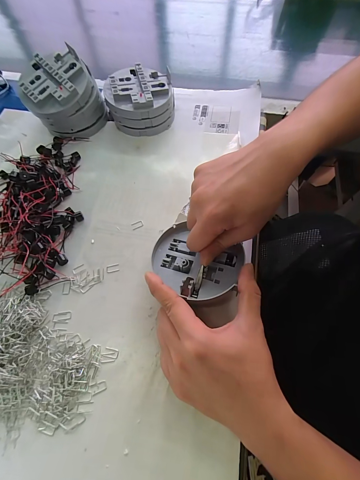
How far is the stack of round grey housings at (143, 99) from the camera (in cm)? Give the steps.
Edge pixels: (138, 63), (138, 136)
Actual size: about 11.8 cm
Size in the image = 136 - 63 = 73 px
Focal length: about 230 px
Depth = focal length * actual size / size in the image = 230 * 11.8 / 73 = 37.2 cm
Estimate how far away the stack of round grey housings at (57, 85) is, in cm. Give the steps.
Edge pixels: (35, 54), (96, 133)
Actual size: about 15.3 cm
Size in the image = sqrt((96 - 35)^2 + (133 - 54)^2) = 100 px
Depth = focal length * actual size / size in the image = 230 * 15.3 / 100 = 35.2 cm
